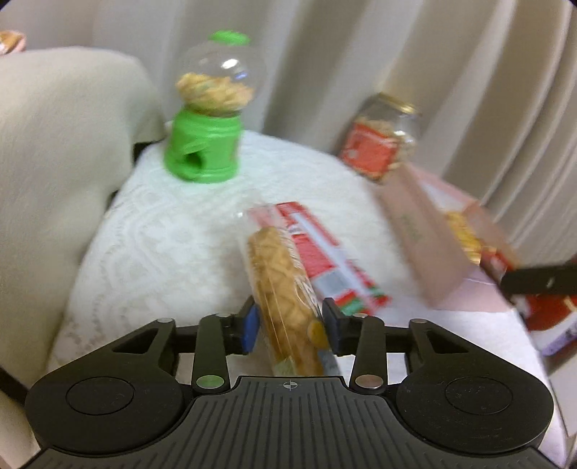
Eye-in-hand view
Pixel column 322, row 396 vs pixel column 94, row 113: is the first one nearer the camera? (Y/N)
Y
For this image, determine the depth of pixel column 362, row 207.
Roughly 0.336m
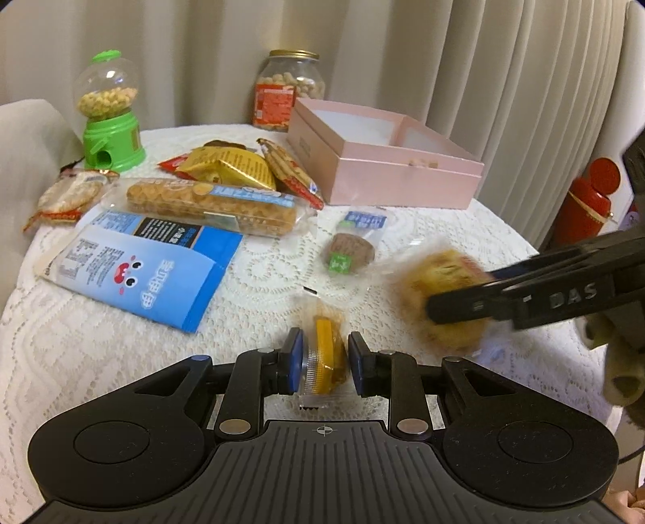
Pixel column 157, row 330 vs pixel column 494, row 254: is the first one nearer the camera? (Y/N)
Y
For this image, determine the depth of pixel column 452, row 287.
Roughly 0.148m
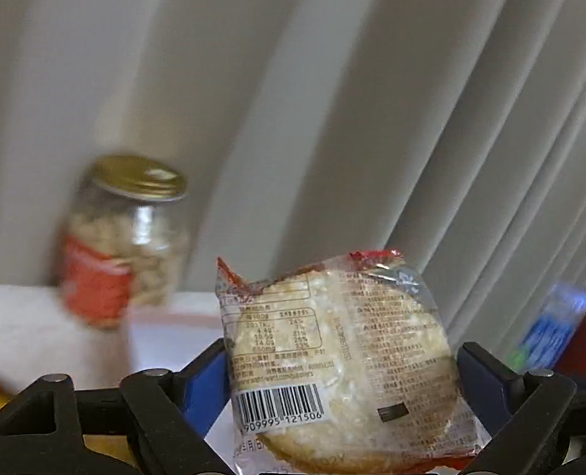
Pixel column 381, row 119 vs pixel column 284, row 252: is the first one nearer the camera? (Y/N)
Y
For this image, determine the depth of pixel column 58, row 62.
Roughly 0.311m
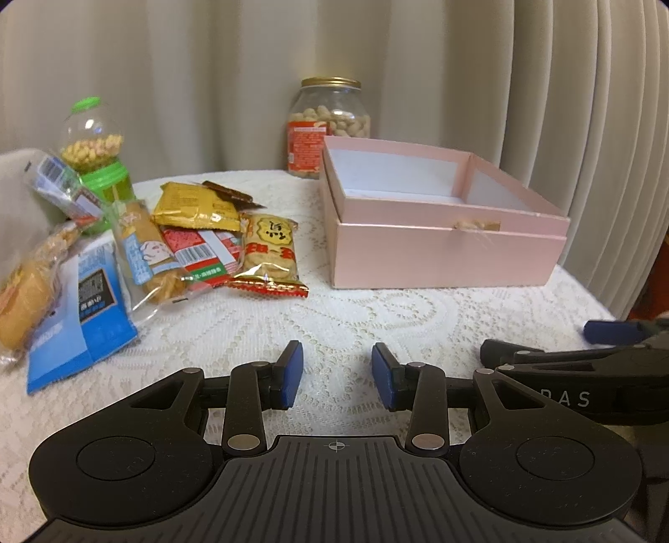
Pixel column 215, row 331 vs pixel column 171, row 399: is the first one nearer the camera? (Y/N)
N
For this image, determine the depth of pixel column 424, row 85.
Roughly 0.408m
